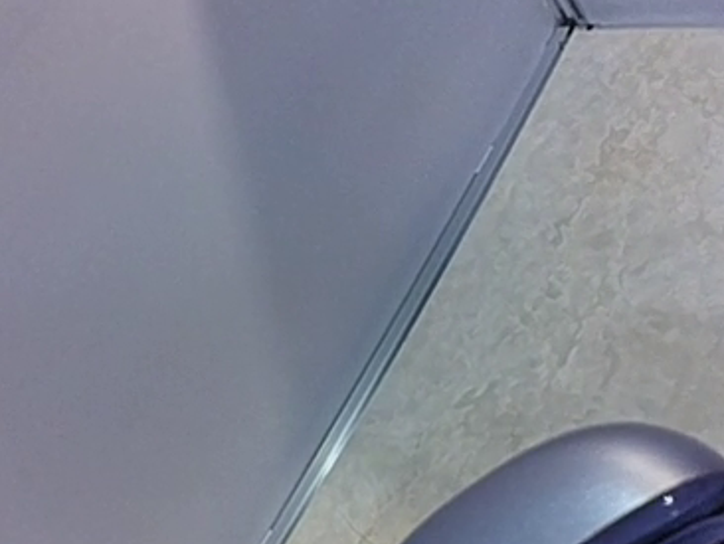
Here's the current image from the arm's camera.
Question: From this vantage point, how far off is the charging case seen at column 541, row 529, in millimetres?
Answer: 76 mm

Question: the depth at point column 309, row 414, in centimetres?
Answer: 70.0 cm

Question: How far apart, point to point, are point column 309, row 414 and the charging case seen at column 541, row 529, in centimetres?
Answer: 64.0 cm

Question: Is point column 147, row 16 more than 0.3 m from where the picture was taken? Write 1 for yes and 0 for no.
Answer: 1

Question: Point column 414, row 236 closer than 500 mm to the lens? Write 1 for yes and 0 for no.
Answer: 0

